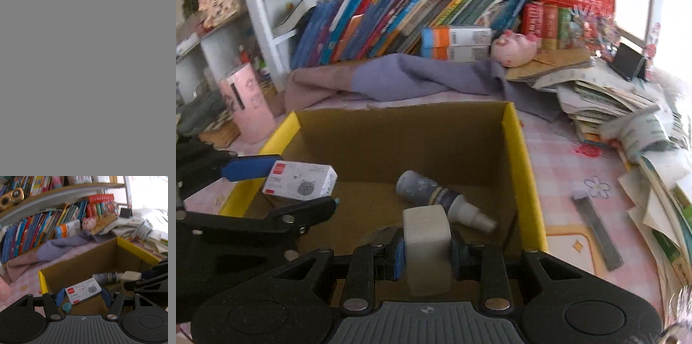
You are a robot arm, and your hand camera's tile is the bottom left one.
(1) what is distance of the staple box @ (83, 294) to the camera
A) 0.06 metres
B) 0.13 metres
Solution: B) 0.13 metres
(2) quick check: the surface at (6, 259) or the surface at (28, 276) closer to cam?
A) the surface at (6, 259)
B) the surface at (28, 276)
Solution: B) the surface at (28, 276)
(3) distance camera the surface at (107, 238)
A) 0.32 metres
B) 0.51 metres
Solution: B) 0.51 metres
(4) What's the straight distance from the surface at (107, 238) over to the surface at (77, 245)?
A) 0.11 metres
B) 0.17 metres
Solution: B) 0.17 metres
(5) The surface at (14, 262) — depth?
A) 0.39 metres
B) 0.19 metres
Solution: A) 0.39 metres
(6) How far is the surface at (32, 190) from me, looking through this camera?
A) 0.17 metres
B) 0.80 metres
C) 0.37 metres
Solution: C) 0.37 metres
